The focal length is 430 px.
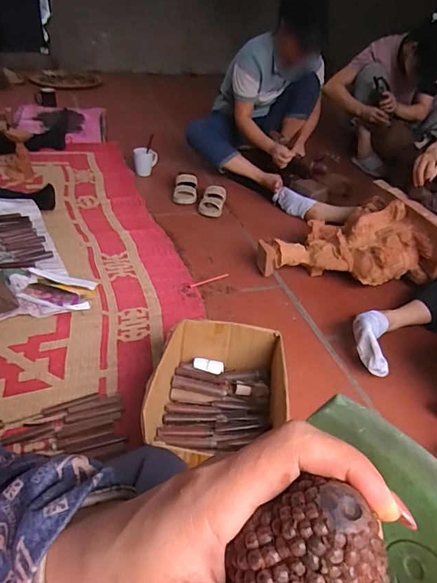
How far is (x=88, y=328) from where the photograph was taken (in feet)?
3.52

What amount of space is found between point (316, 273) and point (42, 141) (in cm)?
138.1

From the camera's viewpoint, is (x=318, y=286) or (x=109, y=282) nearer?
(x=109, y=282)

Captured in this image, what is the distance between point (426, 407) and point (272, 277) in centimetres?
55.9

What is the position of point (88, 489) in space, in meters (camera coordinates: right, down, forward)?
(-0.062, 0.094, 0.200)

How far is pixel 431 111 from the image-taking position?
1984 millimetres

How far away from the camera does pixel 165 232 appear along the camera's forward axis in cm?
145.8

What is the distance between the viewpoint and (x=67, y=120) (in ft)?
7.02

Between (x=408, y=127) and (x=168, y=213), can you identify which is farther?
(x=408, y=127)

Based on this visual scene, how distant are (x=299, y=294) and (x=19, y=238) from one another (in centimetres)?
89.8

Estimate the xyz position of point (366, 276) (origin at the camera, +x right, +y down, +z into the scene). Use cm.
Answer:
(42.3, -4.3, 125.6)

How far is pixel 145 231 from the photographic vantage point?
1461 millimetres

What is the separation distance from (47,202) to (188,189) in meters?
0.53

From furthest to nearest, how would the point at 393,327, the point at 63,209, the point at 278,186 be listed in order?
the point at 278,186, the point at 63,209, the point at 393,327

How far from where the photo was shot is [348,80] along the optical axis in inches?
75.95

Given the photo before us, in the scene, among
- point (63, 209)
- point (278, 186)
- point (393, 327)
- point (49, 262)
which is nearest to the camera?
point (393, 327)

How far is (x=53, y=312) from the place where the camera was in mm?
1088

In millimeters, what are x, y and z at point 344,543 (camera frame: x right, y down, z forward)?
(38, 76, 129)

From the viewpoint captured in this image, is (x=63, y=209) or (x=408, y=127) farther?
(x=408, y=127)

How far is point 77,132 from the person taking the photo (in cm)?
215.4

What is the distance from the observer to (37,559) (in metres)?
0.18

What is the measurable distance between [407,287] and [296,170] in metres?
0.68
